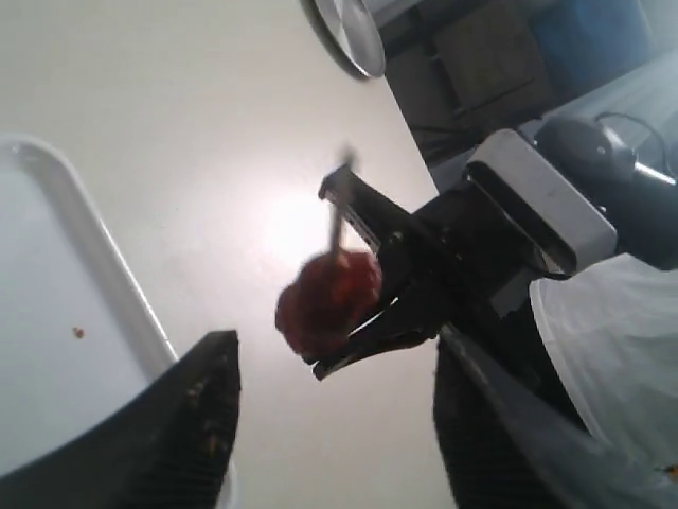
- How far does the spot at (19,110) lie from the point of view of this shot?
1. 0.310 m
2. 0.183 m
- 1
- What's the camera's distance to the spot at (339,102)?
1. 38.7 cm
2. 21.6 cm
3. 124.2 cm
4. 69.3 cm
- 4
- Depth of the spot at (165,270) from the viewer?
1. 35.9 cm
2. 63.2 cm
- 1
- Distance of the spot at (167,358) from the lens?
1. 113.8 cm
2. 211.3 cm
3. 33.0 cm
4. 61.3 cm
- 3
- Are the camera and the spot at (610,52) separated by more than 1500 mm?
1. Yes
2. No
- 1
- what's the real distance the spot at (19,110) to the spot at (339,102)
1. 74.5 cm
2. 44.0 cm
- 2
